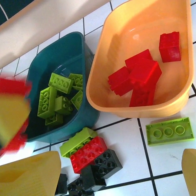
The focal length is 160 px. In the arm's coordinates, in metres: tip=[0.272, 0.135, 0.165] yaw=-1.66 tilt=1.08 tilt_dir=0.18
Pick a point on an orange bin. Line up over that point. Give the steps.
Orange bin: pixel (178, 24)
Going straight down, the gripper lands at: (173, 181)
Gap right in the picture: about 0.066 m
Gap up in the picture: about 0.275 m
Picture right, in the arm's axes = (cos(yaw), sin(yaw)) = (cos(-1.66), sin(-1.66)) = (-0.089, -0.996)
Picture up, in the arm's axes = (-sin(yaw), cos(yaw)) = (0.996, -0.089)
Move = gap right * picture right + gap up * picture up = 0.066 * (-0.089, -0.996) + 0.275 * (0.996, -0.089) = (0.268, -0.090) m
Target = tip + move = (0.272, 0.135) + (0.268, -0.090) = (0.540, 0.045) m
Distance to move = sqrt(0.268^2 + (-0.090)^2) = 0.283 m
Lined up to begin with (within 0.02 m)? 0.283 >= 0.02, so no
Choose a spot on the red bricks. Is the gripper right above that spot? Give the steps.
Red bricks: pixel (143, 73)
Going straight down, the gripper lands at: (173, 181)
Gap right in the picture: about -0.004 m
Gap up in the picture: about 0.137 m
Picture right, in the arm's axes = (cos(yaw), sin(yaw)) = (cos(-1.66), sin(-1.66)) = (-0.089, -0.996)
Picture up, in the arm's axes = (-sin(yaw), cos(yaw)) = (0.996, -0.089)
Move = gap right * picture right + gap up * picture up = -0.004 * (-0.089, -0.996) + 0.137 * (0.996, -0.089) = (0.137, -0.008) m
Target = tip + move = (0.272, 0.135) + (0.137, -0.008) = (0.409, 0.127) m
Distance to move = sqrt(0.137^2 + (-0.008)^2) = 0.137 m
Lined up (within 0.02 m)? 0.137 >= 0.02, so no
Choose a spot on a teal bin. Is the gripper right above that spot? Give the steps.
Teal bin: pixel (35, 69)
Going straight down, the gripper lands at: (173, 181)
Gap right in the picture: about -0.274 m
Gap up in the picture: about 0.260 m
Picture right, in the arm's axes = (cos(yaw), sin(yaw)) = (cos(-1.66), sin(-1.66)) = (-0.089, -0.996)
Picture up, in the arm's axes = (-sin(yaw), cos(yaw)) = (0.996, -0.089)
Move = gap right * picture right + gap up * picture up = -0.274 * (-0.089, -0.996) + 0.260 * (0.996, -0.089) = (0.283, 0.250) m
Target = tip + move = (0.272, 0.135) + (0.283, 0.250) = (0.555, 0.385) m
Distance to move = sqrt(0.283^2 + 0.250^2) = 0.378 m
Lined up (within 0.02 m)? 0.378 >= 0.02, so no
